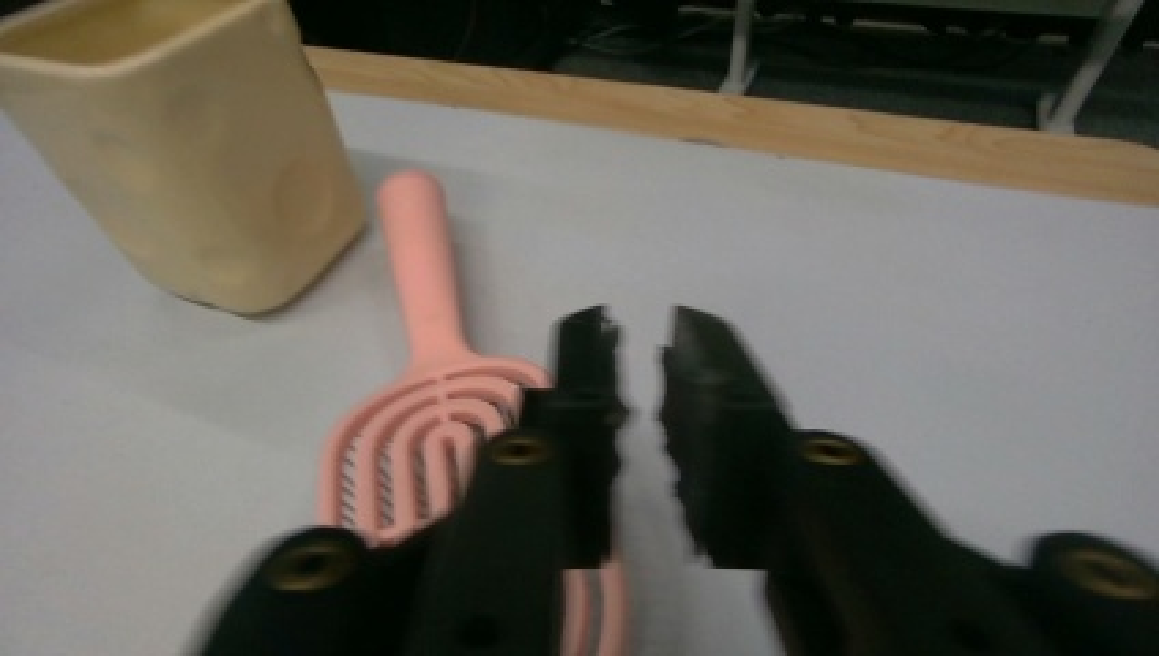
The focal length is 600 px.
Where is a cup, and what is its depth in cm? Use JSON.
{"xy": [162, 99], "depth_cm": 18.6}
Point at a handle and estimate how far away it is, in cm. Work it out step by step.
Location: (411, 206)
Edge pixels: (393, 274), (452, 263)
Size in pixels = sqrt((452 - 393)^2 + (274 - 263)^2) = 60 px
Physical size ≈ 2.3 cm
Depth = focal length * physical size / size in pixels = 600 * 2.3 / 60 = 23.0 cm
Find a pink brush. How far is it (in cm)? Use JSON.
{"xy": [403, 444], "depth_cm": 17.6}
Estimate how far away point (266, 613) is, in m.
0.05
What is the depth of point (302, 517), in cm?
19.4
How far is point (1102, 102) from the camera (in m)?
1.46
